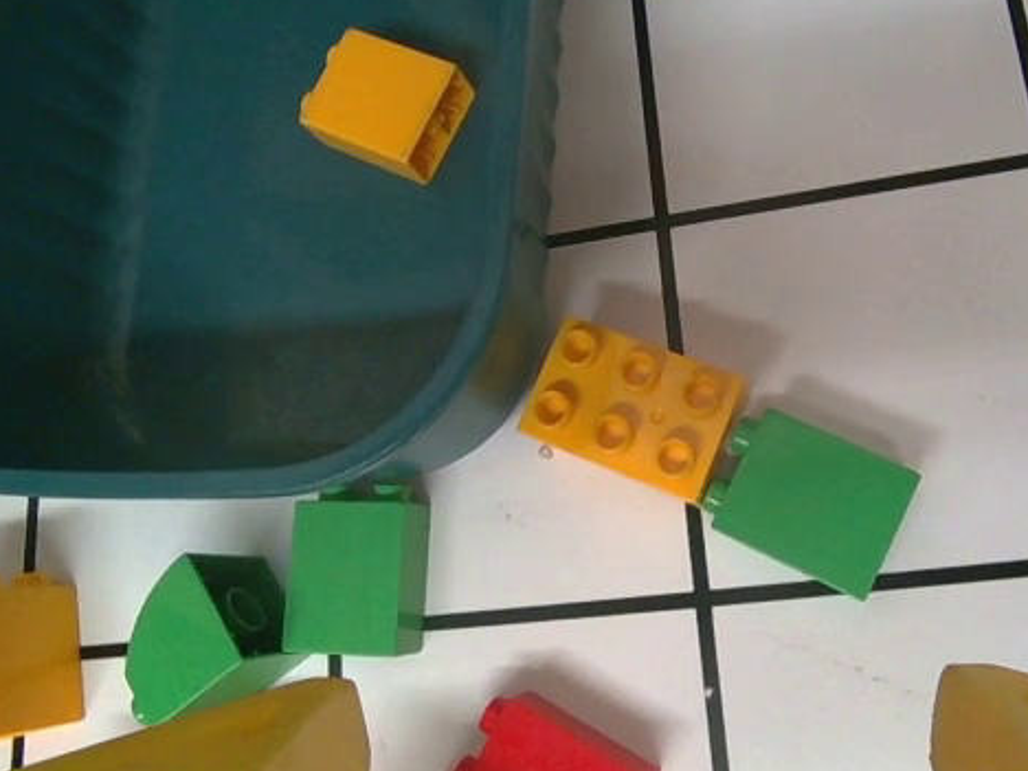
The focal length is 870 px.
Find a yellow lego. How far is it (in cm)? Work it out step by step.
Location: (385, 106)
Edges: (321, 76), (458, 132)
Size in the image = sqrt((458 - 321)^2 + (132 - 76)^2) = 148 px
Physical size ≈ 4.2 cm
Depth = focal length * physical size / size in the image = 870 * 4.2 / 148 = 24.7 cm
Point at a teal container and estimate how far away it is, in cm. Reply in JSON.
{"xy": [207, 240], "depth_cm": 26.2}
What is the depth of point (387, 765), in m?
0.221
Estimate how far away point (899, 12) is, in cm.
23.4
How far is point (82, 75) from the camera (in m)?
0.260
